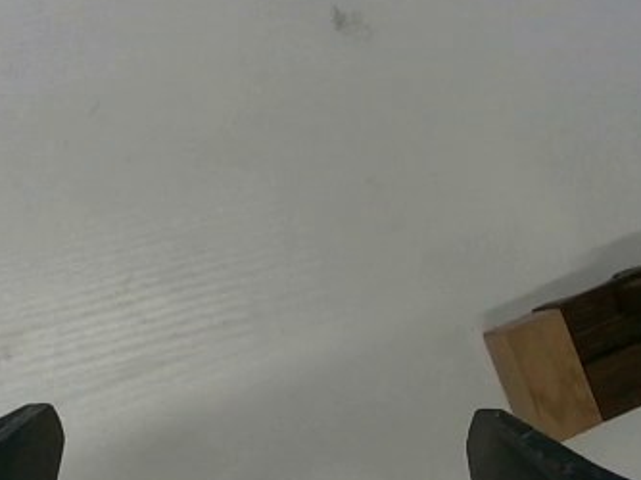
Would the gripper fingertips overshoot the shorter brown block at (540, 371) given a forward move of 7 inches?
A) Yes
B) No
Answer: A)
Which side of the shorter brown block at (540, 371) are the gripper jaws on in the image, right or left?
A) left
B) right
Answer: A)
